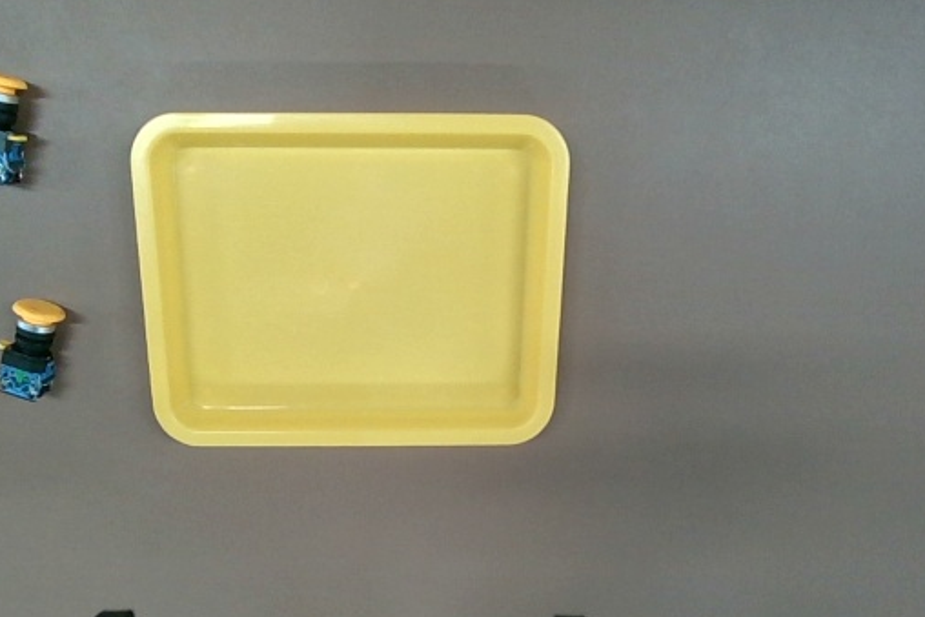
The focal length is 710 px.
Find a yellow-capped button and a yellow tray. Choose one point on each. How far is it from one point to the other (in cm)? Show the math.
Yellow-capped button: pixel (40, 313), depth ~ 56.3 cm
Yellow tray: pixel (352, 272), depth ~ 58.3 cm
Gap across the image ~ 25.2 cm
Depth gap = 58.3 - 56.3 = 2.0 cm
Distance = sqrt(gap across the image**2 + depth gap**2) = sqrt(25.2**2 + 2.0**2) = 25.3 cm
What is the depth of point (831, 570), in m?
0.668
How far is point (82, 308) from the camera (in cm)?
58.6
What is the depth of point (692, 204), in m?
0.573
